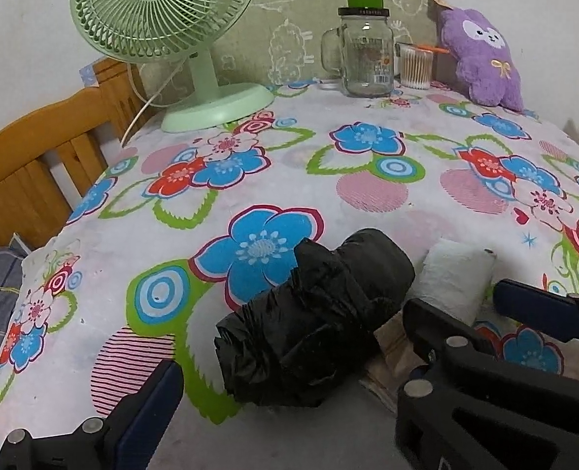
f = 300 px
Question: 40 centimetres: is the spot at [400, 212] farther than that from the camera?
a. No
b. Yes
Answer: a

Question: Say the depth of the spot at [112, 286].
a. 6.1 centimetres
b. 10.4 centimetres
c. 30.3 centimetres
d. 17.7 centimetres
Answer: d

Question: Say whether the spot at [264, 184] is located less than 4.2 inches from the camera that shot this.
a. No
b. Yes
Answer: a

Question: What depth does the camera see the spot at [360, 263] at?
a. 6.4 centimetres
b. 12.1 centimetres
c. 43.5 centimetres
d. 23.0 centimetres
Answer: b

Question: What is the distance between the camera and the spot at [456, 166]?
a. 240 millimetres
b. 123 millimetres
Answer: a

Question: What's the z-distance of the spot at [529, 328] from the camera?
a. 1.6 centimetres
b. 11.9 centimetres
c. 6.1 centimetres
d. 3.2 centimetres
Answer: b

